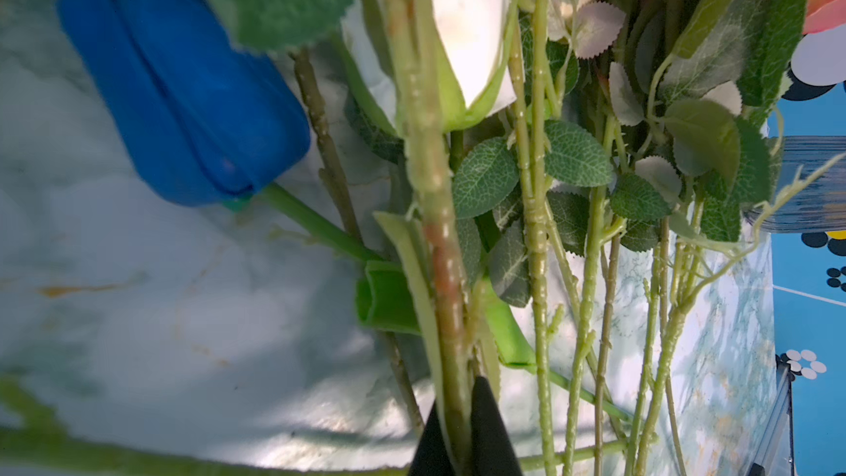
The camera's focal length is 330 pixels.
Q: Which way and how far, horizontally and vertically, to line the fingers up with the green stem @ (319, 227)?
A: The in-plane displacement between the gripper axis and the green stem @ (319, 227) amounts to 0.041 metres to the left and 0.039 metres up.
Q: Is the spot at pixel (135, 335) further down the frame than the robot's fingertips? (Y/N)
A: N.
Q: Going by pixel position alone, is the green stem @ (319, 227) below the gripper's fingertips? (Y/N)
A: N.
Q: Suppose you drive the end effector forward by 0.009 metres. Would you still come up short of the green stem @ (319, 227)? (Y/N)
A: Y
